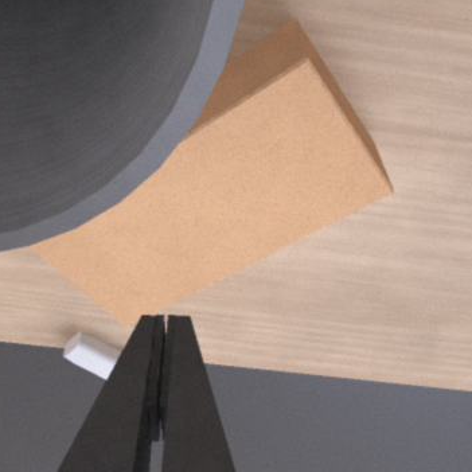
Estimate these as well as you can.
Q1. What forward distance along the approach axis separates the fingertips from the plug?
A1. ~0.077 m.

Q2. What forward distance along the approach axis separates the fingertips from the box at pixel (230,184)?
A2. ~0.052 m.

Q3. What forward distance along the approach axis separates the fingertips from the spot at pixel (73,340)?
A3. ~0.083 m.

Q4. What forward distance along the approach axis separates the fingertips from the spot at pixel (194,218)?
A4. ~0.052 m.

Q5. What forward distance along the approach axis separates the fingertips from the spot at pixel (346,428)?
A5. ~0.089 m.

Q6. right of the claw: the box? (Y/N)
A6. Y.

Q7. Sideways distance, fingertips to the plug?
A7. Left 0.042 m.

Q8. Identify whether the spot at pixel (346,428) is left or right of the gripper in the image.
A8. Right.

